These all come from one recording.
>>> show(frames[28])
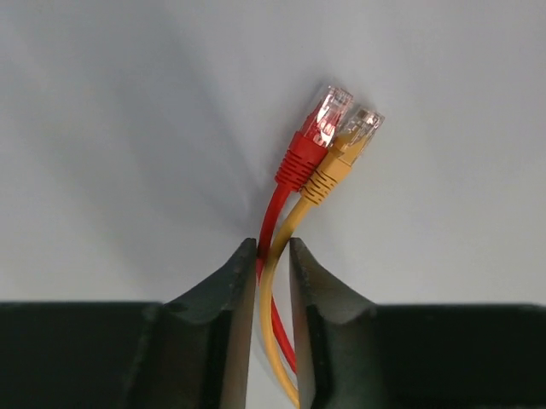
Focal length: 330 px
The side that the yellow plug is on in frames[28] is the right.
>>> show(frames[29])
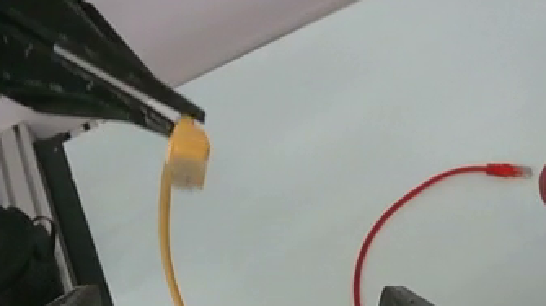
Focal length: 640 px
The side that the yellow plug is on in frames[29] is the left.
